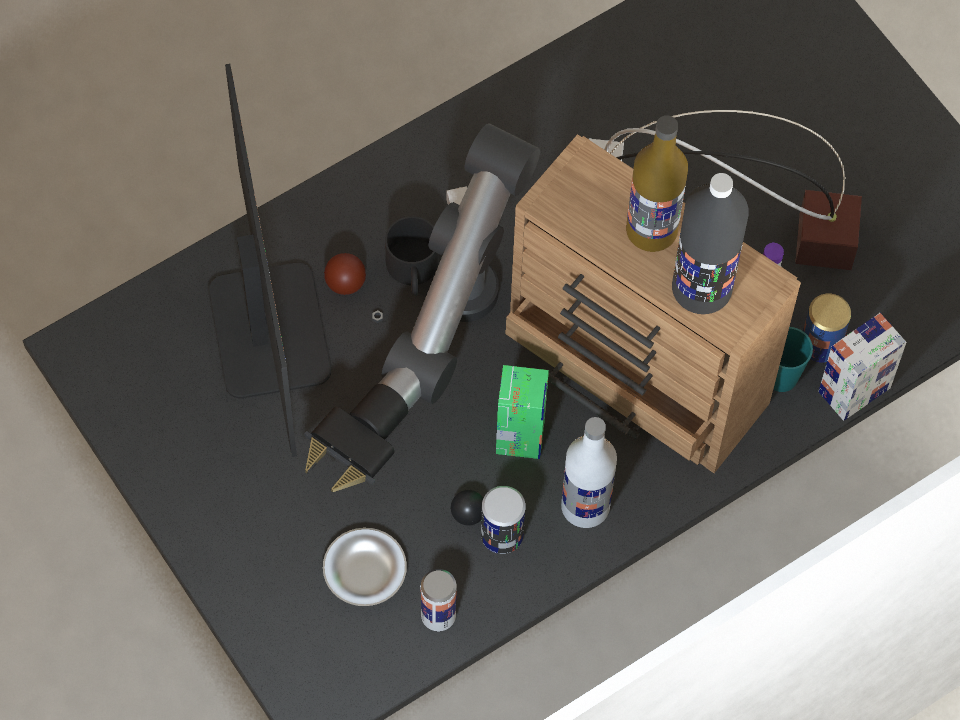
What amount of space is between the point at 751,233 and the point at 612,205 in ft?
1.72

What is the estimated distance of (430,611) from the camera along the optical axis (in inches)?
166.05

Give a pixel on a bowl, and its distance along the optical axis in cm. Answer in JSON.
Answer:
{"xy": [364, 566], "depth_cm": 433.2}

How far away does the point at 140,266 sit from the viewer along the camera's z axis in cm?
550.5

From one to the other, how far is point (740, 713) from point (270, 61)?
6.610ft

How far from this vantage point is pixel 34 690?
5.13 meters

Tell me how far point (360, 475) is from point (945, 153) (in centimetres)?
115.6

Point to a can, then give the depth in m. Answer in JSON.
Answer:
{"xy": [438, 600], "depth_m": 4.174}

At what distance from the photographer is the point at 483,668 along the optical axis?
203.20 inches

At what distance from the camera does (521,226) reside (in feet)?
13.69

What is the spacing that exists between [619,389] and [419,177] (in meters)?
0.57

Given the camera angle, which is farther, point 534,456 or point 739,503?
point 739,503

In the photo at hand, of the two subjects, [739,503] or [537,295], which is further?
[739,503]

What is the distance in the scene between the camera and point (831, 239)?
14.753 ft

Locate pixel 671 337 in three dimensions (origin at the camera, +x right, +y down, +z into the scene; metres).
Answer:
(0.278, -0.033, 4.100)

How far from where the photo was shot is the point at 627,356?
416.6 cm

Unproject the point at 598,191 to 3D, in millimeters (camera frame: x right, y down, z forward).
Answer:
(174, -247, 4141)

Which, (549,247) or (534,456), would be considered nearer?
(549,247)

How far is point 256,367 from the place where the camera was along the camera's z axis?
446.8cm
